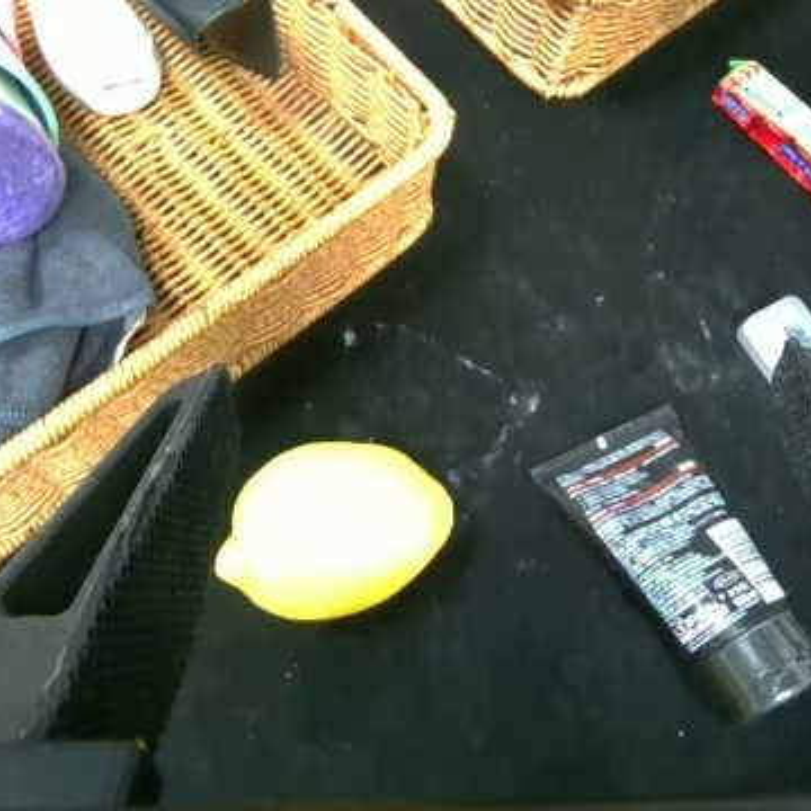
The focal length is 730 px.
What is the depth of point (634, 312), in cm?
36.5
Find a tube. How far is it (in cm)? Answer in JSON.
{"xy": [685, 559], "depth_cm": 29.2}
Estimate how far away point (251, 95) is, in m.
0.370
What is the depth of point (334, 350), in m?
0.337
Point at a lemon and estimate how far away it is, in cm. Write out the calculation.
Location: (334, 528)
Edges: (271, 612), (393, 450)
Size in pixels = sqrt((393 - 271)**2 + (612 - 450)**2) = 203 px
Physical size ~ 7.2 cm
Depth = focal length * physical size / size in pixels = 730 * 7.2 / 203 = 25.9 cm
